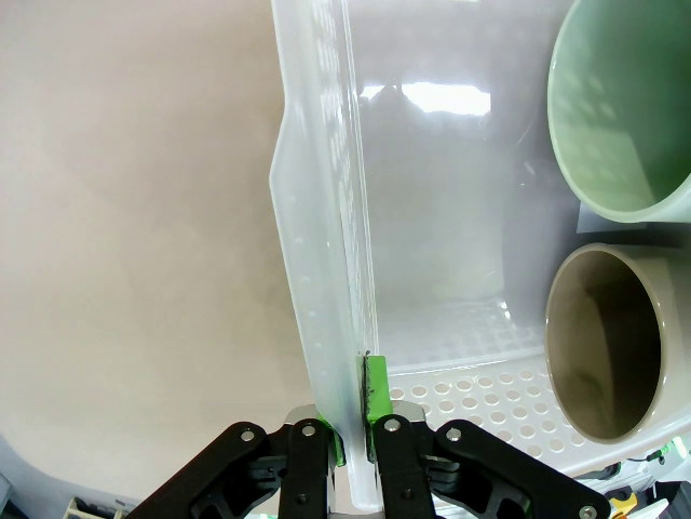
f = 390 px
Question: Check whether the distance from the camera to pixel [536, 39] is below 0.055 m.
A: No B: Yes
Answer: A

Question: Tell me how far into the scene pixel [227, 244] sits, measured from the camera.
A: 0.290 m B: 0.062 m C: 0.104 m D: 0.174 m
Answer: D

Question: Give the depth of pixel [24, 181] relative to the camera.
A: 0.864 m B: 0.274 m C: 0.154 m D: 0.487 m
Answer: C

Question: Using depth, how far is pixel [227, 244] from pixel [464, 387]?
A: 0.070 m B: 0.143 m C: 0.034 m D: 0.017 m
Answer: B

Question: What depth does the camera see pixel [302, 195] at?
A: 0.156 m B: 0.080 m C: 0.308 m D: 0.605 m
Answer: B

